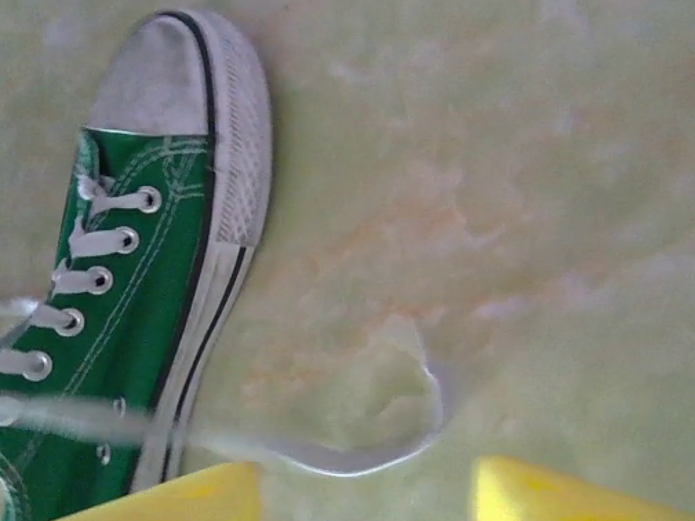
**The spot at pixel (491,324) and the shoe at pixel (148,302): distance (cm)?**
12.0

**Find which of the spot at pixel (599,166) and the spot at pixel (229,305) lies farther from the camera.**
spot at pixel (229,305)

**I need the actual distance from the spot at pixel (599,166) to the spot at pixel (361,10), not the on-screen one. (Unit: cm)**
10.9

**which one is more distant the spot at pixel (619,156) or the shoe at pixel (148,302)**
shoe at pixel (148,302)

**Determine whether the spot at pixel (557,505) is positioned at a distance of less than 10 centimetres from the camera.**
yes

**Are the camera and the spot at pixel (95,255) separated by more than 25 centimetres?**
no

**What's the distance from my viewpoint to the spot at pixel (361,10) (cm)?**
21.0

